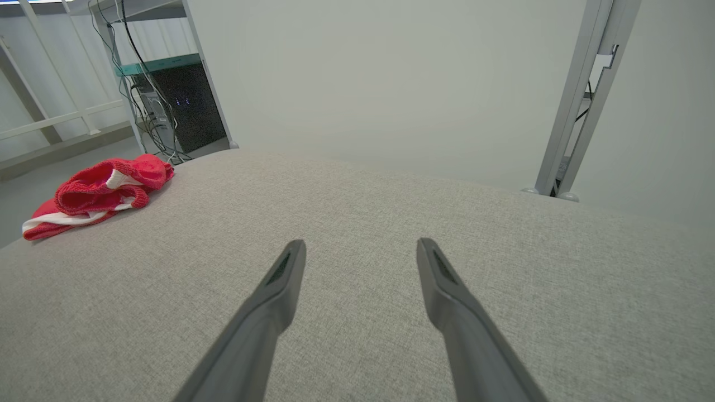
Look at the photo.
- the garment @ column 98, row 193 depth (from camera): 32.0 cm
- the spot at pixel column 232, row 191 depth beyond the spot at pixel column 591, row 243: 13.6 cm
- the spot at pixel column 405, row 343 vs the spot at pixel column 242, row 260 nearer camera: The spot at pixel column 405, row 343
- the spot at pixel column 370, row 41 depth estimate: 58.8 cm
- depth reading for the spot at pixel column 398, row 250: 23.7 cm
